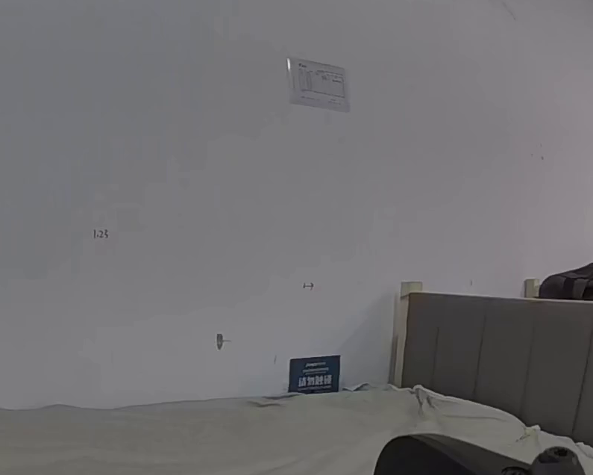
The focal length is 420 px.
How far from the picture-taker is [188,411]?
1.00m

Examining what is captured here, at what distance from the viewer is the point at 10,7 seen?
0.92 m

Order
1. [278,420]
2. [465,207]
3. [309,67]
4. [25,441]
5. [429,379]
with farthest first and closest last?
[465,207] → [309,67] → [429,379] → [278,420] → [25,441]

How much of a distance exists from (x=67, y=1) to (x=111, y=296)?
88.8 cm

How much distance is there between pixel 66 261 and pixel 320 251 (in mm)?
744

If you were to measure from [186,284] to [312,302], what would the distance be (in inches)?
15.60

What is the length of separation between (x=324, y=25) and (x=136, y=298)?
1.11 metres

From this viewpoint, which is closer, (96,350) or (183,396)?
(96,350)

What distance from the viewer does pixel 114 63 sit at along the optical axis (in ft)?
3.48

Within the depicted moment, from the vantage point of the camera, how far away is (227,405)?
3.475 feet

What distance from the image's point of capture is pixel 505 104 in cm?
185.3

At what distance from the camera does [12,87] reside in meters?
0.92

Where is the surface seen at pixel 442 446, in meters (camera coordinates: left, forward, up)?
(-0.033, 0.082, -0.042)

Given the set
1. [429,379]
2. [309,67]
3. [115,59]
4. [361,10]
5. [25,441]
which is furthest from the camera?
[361,10]

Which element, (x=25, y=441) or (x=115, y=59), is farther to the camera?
(x=115, y=59)

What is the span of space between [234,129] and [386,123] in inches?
22.78

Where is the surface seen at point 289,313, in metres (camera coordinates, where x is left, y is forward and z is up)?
(0.015, 1.263, -0.222)

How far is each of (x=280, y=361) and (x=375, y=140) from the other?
30.98 inches

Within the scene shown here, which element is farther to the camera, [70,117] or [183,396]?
[183,396]

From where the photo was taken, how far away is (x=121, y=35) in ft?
3.52

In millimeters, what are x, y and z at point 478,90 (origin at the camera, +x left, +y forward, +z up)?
(-846, 1763, 615)

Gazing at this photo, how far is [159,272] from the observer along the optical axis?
42.90 inches

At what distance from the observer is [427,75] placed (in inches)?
63.48
